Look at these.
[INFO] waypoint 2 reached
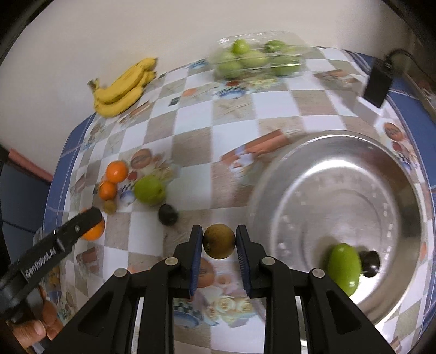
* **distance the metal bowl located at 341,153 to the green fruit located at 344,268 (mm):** 129
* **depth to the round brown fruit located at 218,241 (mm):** 117
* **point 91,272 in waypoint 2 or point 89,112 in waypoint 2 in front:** point 91,272 in waypoint 2
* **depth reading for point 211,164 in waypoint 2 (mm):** 218
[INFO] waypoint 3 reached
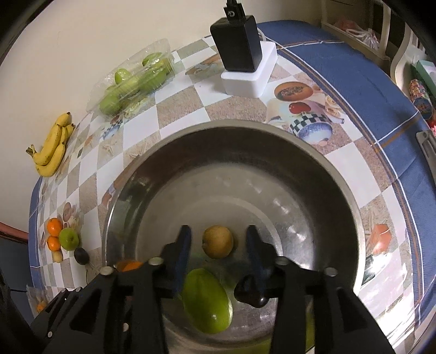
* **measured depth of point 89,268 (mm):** 178
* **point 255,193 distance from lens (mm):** 145
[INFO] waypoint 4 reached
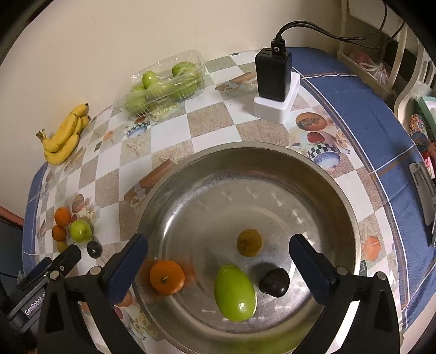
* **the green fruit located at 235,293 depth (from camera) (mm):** 120
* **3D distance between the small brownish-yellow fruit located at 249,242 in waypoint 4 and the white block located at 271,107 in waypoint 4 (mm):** 171
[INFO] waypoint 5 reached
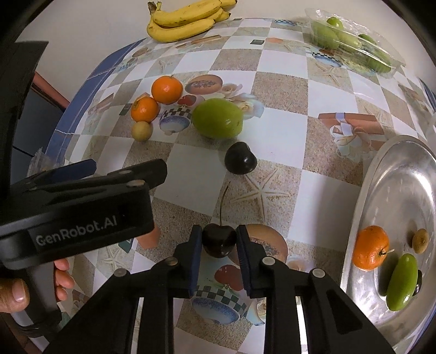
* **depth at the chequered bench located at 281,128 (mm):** 148
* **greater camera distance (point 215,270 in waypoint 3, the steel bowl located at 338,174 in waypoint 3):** point 215,270 in waypoint 3
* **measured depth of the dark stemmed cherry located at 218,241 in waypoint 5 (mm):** 112
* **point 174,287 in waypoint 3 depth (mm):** 67
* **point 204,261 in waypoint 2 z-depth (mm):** 179
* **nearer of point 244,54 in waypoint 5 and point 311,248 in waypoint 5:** point 311,248 in waypoint 5
